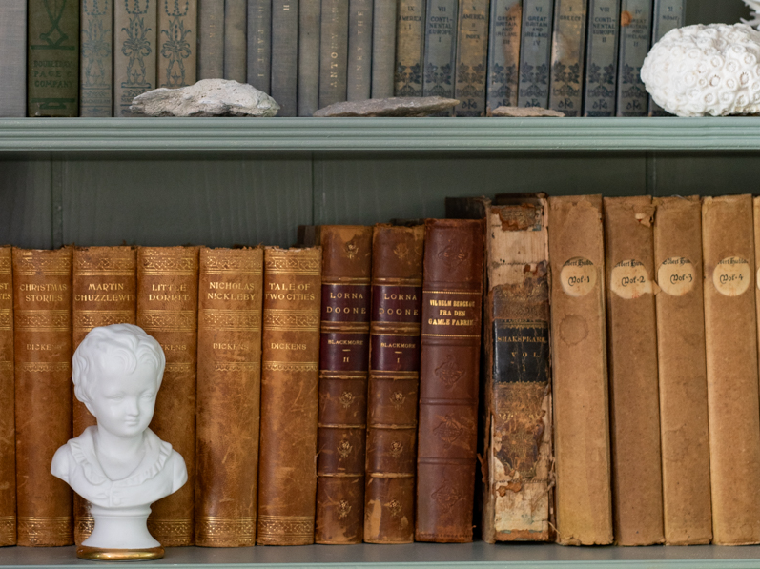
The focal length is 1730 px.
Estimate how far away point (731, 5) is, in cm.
131.7
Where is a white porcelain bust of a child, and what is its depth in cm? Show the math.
Position in the image: (119, 439)
Edges: (116, 324), (121, 557)
Size in the image = sqrt((121 - 116)^2 + (557 - 324)^2) = 233 px
Physical size ≈ 14.5 cm
Depth = focal length * physical size / size in the image = 1730 * 14.5 / 233 = 107.7 cm
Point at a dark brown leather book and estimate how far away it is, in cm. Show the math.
Position in the image: (393, 383)
Edges: (388, 542), (400, 226)
Size in the image = sqrt((400 - 388)^2 + (542 - 226)^2) = 316 px
Physical size ≈ 20.6 cm
Depth = focal length * physical size / size in the image = 1730 * 20.6 / 316 = 112.8 cm
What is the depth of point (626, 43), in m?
1.205
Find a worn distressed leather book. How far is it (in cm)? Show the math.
Position in the image: (633, 371)
Edges: (626, 198), (640, 543)
Size in the image = sqrt((640 - 626)^2 + (543 - 198)^2) = 345 px
Physical size ≈ 22.4 cm
Depth = focal length * physical size / size in the image = 1730 * 22.4 / 345 = 112.3 cm
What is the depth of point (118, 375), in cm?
106.3
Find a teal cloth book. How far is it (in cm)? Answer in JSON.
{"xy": [603, 0], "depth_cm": 120.6}
